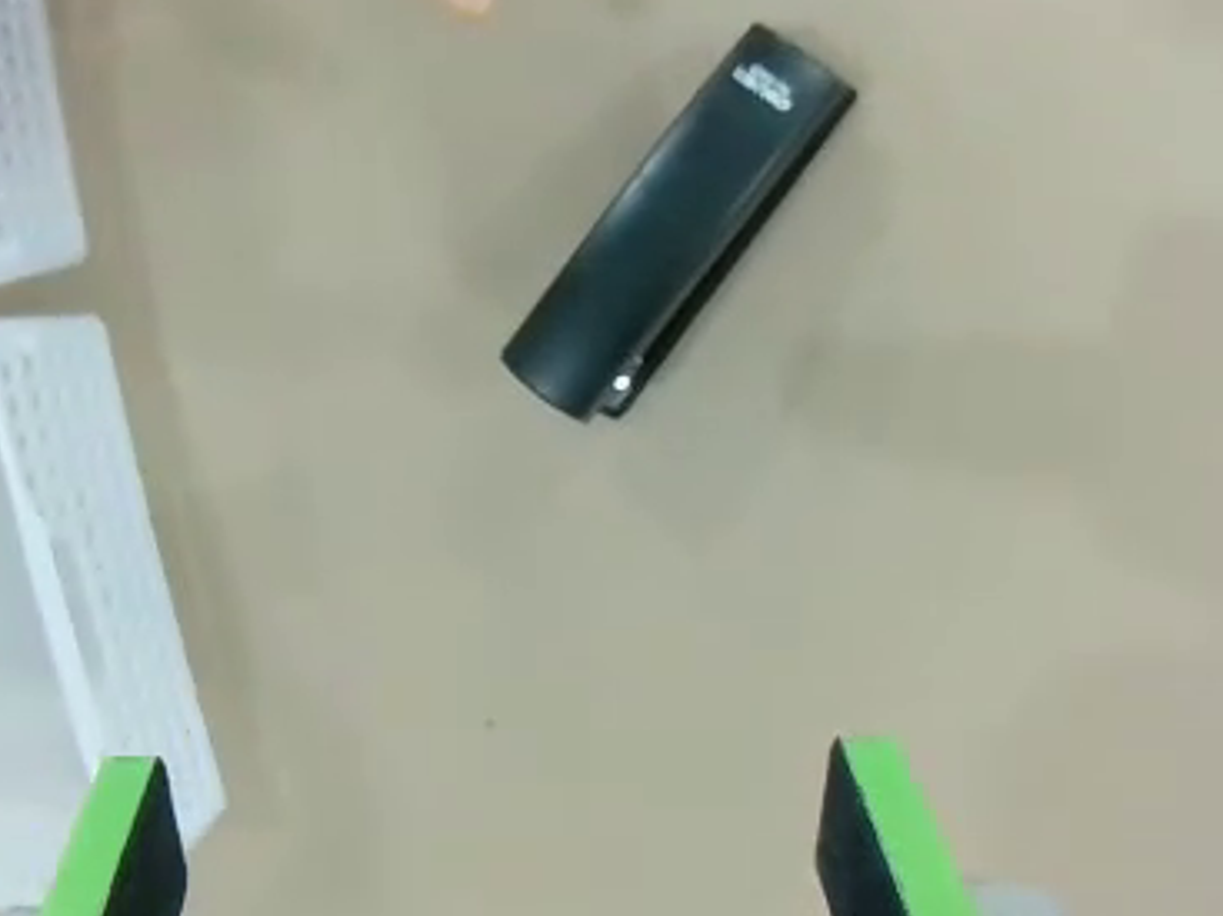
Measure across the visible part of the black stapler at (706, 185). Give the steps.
True span ~ 11.2 cm
Opposite edges: (550, 401), (803, 54)
Span in the image = sqrt((803 - 550)**2 + (401 - 54)**2) = 429 px
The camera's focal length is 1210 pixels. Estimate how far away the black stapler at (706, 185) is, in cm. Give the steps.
Depth = focal length * true span / span in the image = 1210 * 11.2 / 429 = 31.6 cm
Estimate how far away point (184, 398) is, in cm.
41.7
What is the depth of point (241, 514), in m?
0.418
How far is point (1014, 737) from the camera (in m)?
0.334
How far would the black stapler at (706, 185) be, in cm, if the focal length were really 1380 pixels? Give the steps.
Depth = focal length * true span / span in the image = 1380 * 11.2 / 429 = 36.0 cm
